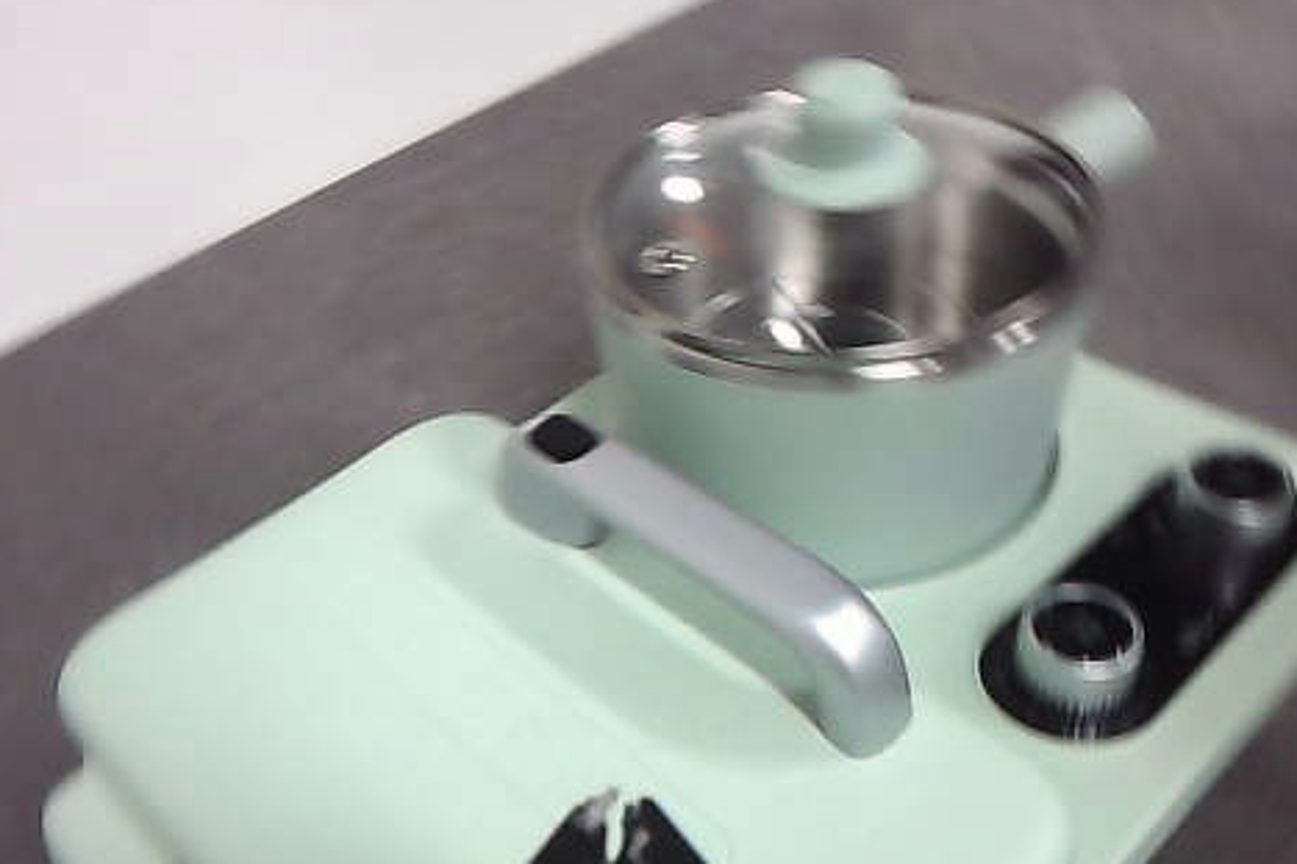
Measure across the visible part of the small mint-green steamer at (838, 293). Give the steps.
Physical span ~ 15.6 cm
Edges: (591, 222), (1074, 362)
Span in pixels = sqrt((1074 - 591)**2 + (362 - 222)**2) = 503 px
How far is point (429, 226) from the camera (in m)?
0.701
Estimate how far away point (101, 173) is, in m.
0.653
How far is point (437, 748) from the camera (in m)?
0.336
